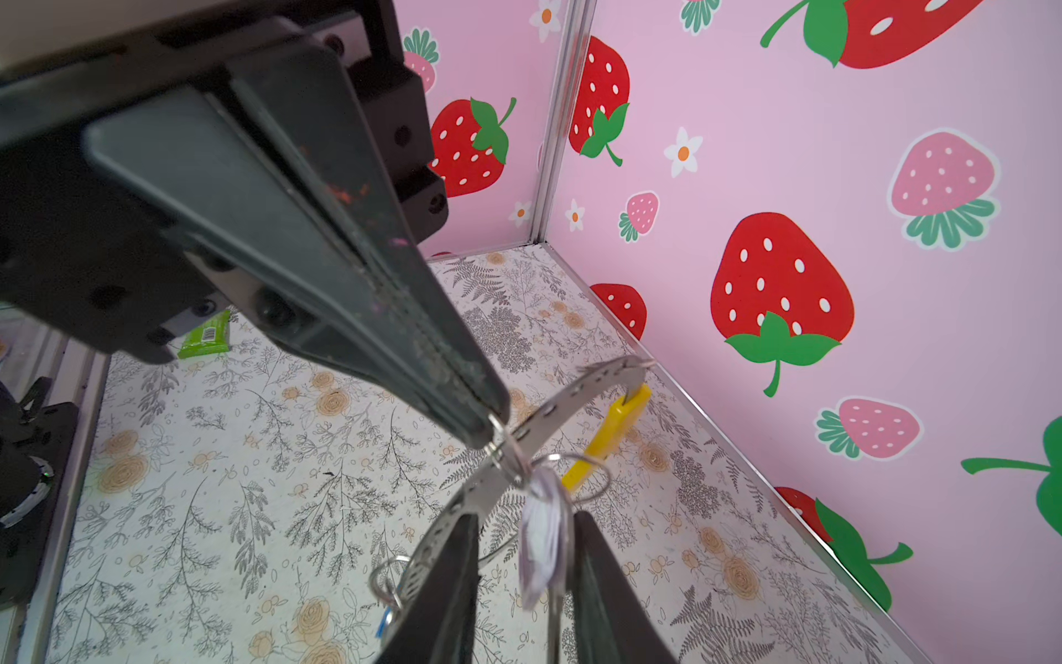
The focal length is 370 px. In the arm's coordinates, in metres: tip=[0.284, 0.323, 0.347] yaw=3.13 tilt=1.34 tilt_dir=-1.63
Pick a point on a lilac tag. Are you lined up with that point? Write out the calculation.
Lilac tag: at (543, 533)
Spot straight below the gripper: (520, 536)
Gap right in the image ≈ 0.005 m
Gap up in the image ≈ 0.000 m
Image right, in the arm's axes = (cos(yaw), sin(yaw)) = (cos(3.13), sin(3.13)) = (-1.000, 0.012)
Image up, in the arm's axes = (-sin(yaw), cos(yaw)) = (-0.012, -1.000)
Move = gap right · image right + gap up · image up = 0.005 · (-1.000, 0.012) + 0.000 · (-0.012, -1.000) = (-0.005, 0.000) m
Goal = tip + move = (0.284, 0.323) + (-0.005, 0.000) = (0.279, 0.323) m
Length of the move = √((-0.005)² + 0.000²) = 0.005 m
Lined up (within 0.02 m)? 0.005 < 0.02, so yes
